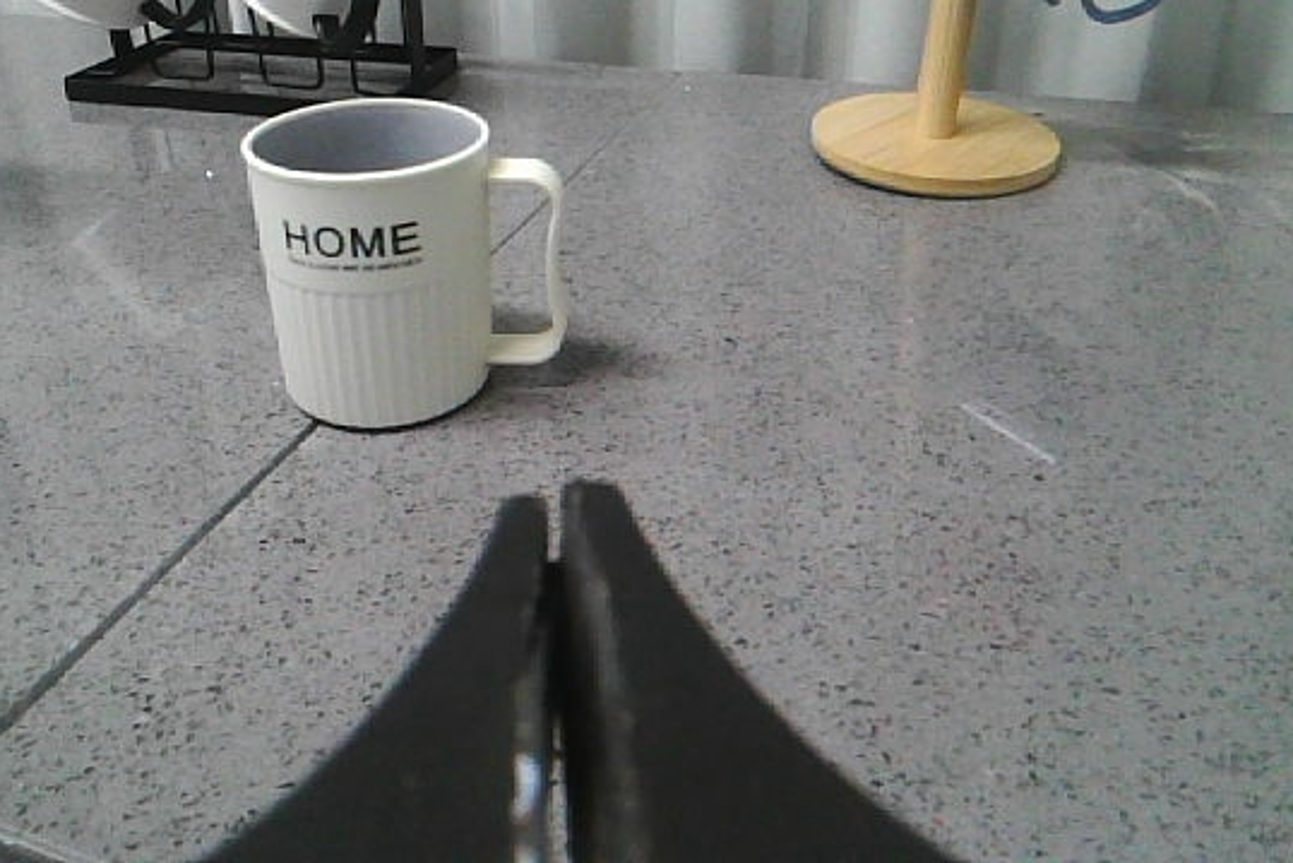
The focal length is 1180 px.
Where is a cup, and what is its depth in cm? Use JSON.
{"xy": [366, 188], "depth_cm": 36.7}
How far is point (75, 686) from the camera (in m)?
0.31
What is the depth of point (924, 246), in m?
0.54
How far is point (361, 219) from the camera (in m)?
0.37
